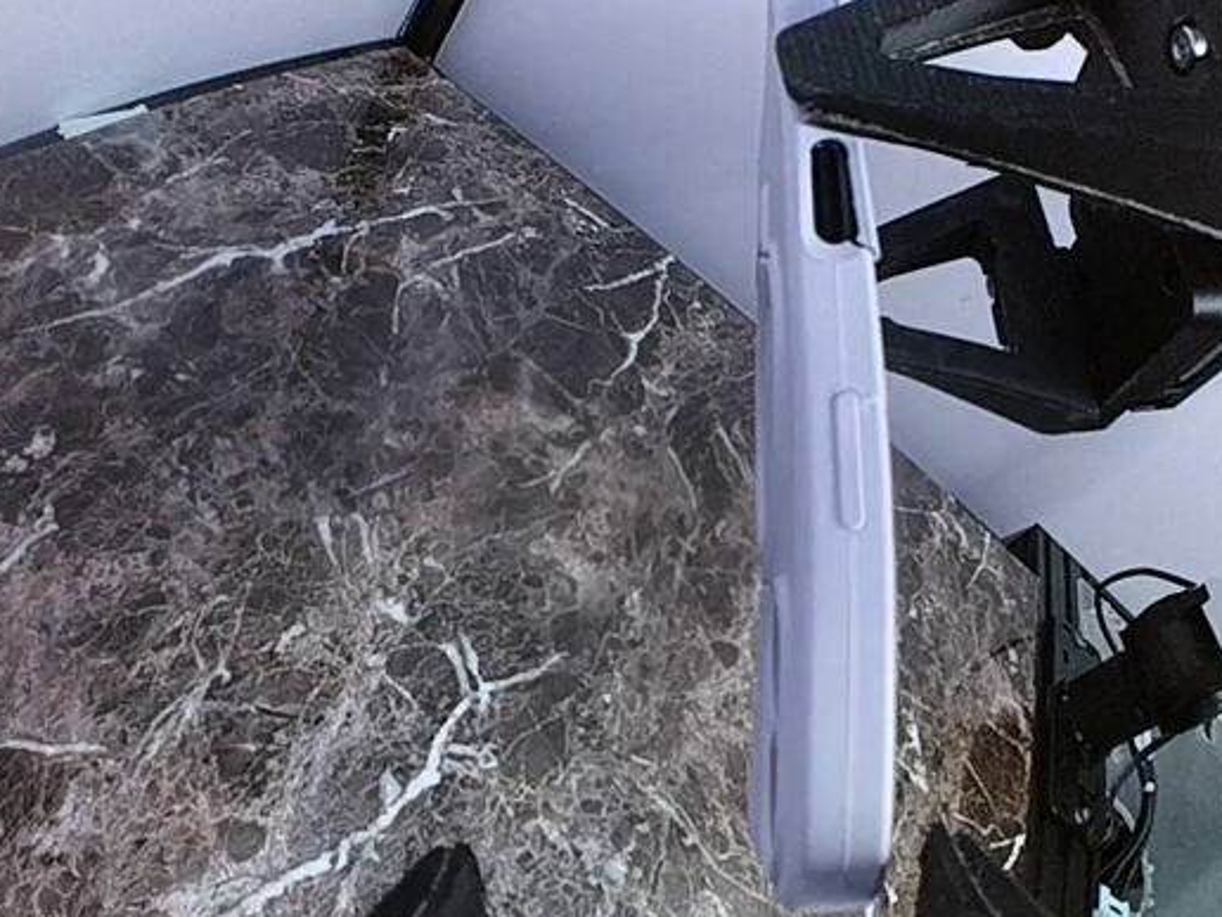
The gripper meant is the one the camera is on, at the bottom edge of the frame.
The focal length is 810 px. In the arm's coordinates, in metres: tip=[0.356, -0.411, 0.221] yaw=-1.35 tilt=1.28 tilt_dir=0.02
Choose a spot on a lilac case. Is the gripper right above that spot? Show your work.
Lilac case: pixel (827, 657)
Spot straight below the gripper: (703, 884)
Error right in the image ≈ -0.001 m
Error up in the image ≈ 0.020 m
Image right, in the arm's axes = (cos(yaw), sin(yaw)) = (cos(-1.35), sin(-1.35)) = (0.219, -0.976)
Image up, in the arm's axes = (-sin(yaw), cos(yaw)) = (0.976, 0.219)
Move = error right · image right + error up · image up = -0.001 · (0.219, -0.976) + 0.020 · (0.976, 0.219) = (0.019, 0.005) m
New position = tip + move = (0.356, -0.411) + (0.019, 0.005) = (0.375, -0.406) m
Length of the move = √(0.019² + 0.005²) = 0.01965 m
Lined up (within 0.02 m)? 0.01965 < 0.02, so yes
